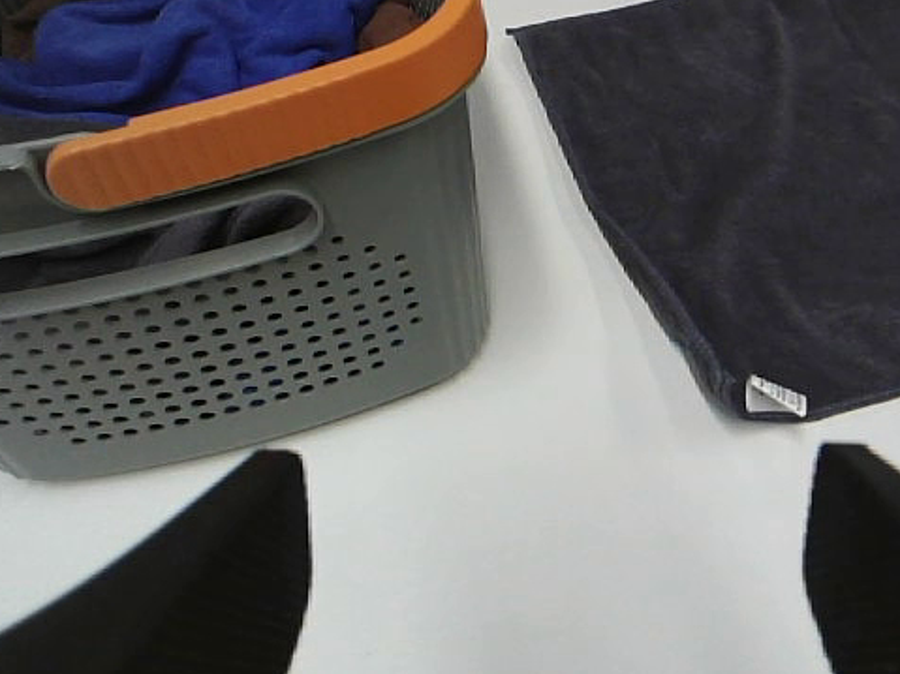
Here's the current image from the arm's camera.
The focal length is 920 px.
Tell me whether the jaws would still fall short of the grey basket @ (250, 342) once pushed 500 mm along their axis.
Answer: no
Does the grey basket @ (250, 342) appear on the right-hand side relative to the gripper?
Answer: no
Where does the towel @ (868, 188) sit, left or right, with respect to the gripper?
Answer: Right, no doubt.
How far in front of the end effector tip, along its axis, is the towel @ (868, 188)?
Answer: I'd say 393 mm.
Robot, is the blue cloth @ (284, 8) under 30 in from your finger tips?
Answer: yes
